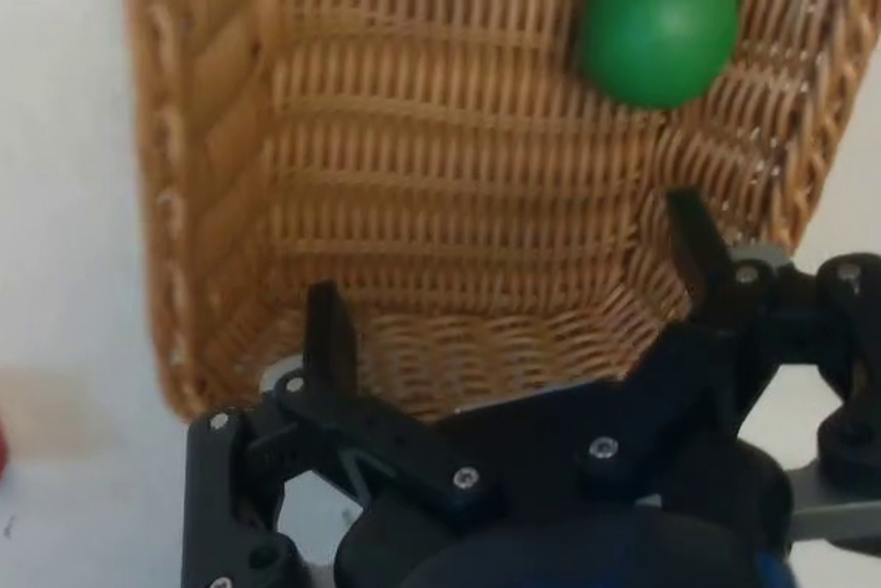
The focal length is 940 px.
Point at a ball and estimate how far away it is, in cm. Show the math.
Pixel: (657, 48)
Edges: (577, 54), (733, 54)
Apparent span = 733 - 577 = 156 px
Real span ≈ 4.3 cm
Depth = focal length · real span / apparent span = 940 · 4.3 / 156 = 25.9 cm
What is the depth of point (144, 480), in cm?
42.0
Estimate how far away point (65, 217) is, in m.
0.333
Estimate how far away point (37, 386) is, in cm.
38.2
